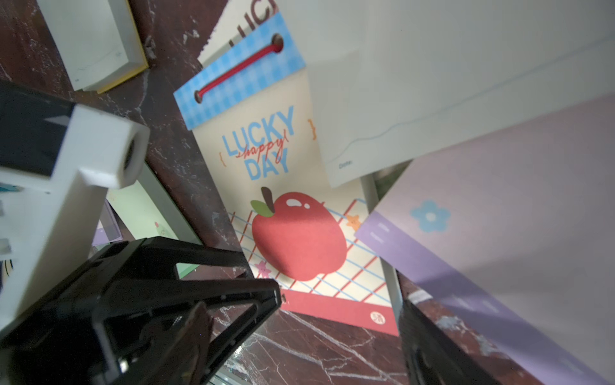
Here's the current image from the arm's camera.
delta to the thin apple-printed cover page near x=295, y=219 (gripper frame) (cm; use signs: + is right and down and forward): -0.4, -2.3, +3.4
